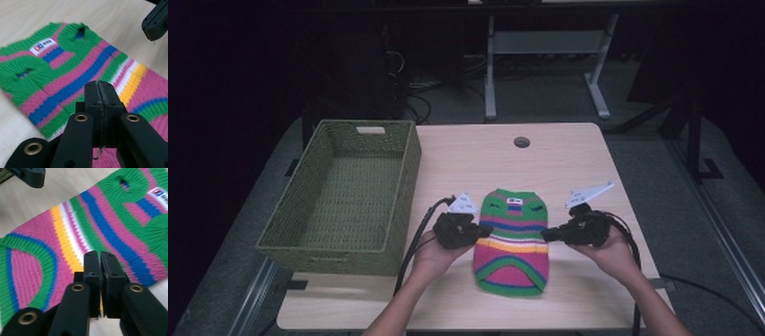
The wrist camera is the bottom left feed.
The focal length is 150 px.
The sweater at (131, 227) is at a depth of 17.8 cm.
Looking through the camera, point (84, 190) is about 23.9 cm away.
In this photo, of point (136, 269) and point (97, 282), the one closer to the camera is point (97, 282).
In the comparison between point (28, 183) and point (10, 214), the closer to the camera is point (28, 183).
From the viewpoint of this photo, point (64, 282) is 17.0 cm away.
